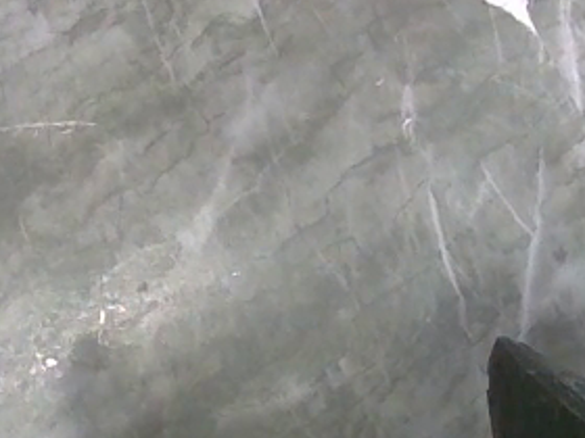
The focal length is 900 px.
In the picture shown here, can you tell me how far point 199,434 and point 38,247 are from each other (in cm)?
5.3

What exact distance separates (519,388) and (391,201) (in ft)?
0.227

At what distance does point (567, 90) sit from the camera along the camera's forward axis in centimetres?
19.7

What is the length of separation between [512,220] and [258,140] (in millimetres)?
57

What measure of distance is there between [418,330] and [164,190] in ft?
0.203

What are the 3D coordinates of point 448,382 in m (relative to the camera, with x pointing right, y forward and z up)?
(0.032, 0.189, -0.034)

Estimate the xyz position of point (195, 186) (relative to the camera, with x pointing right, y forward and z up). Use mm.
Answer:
(-21, 195, 7)

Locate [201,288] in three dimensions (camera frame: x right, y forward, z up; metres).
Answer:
(-0.019, 0.192, -0.015)

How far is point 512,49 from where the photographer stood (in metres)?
0.199

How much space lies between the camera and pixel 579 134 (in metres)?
0.196

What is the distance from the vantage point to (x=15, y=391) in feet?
0.619

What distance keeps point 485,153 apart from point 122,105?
7.9cm

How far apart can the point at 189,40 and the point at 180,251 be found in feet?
0.153

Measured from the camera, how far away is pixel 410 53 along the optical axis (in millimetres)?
199

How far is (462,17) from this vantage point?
0.655ft

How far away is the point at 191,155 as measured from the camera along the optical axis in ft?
0.642

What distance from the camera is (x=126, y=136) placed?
196 mm

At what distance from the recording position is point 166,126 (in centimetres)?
19.6
